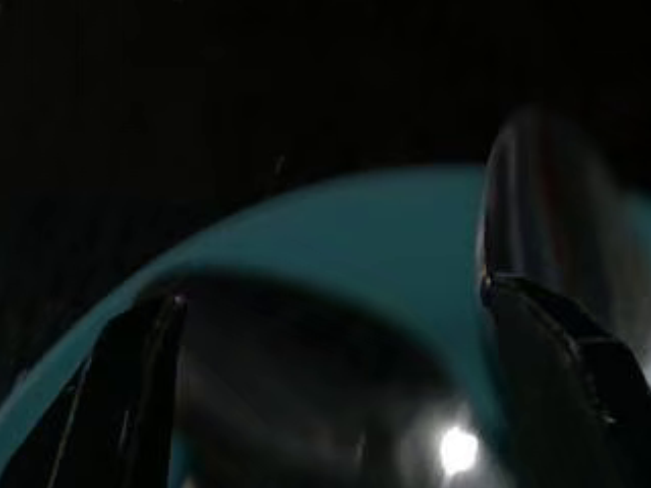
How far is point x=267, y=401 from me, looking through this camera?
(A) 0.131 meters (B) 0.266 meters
A
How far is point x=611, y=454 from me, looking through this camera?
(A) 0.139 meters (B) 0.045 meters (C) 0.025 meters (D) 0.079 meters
D
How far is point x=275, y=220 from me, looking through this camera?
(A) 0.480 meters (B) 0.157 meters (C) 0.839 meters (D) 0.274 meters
B
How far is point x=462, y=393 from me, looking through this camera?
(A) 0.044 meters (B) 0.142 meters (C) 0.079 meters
B
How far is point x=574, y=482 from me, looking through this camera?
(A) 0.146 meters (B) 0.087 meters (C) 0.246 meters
B
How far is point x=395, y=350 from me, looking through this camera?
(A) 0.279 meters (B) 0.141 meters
B
